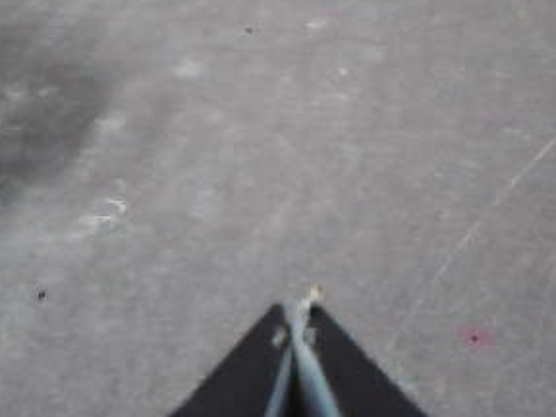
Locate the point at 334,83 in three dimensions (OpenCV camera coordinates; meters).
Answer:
(0.030, -0.065, 0.451)

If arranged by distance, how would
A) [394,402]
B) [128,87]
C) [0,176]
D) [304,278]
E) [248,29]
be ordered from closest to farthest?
[394,402] < [304,278] < [0,176] < [128,87] < [248,29]

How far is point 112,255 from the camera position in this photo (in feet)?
1.138

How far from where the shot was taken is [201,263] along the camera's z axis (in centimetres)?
33.9

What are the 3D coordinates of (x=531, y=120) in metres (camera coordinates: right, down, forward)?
(0.121, -0.042, 0.410)

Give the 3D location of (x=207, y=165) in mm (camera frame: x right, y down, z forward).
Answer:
(-32, -20, 396)

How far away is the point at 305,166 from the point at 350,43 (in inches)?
5.06

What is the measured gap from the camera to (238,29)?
0.514 meters

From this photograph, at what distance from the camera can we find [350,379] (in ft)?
0.342

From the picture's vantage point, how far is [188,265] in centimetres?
33.8

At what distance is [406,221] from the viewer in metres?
0.352

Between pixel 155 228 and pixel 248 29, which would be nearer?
pixel 155 228

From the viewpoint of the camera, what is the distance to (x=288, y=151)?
15.79 inches

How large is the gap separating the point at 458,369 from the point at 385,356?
0.080 ft

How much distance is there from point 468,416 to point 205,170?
0.171m

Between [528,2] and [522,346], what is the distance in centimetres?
29.2

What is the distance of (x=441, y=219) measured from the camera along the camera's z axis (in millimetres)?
352

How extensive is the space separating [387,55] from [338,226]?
0.158 meters

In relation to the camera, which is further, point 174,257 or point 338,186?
point 338,186

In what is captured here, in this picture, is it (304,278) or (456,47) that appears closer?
(304,278)

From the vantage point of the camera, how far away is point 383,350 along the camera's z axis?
29.6 cm

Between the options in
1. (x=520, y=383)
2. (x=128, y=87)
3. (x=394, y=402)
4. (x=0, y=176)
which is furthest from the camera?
(x=128, y=87)
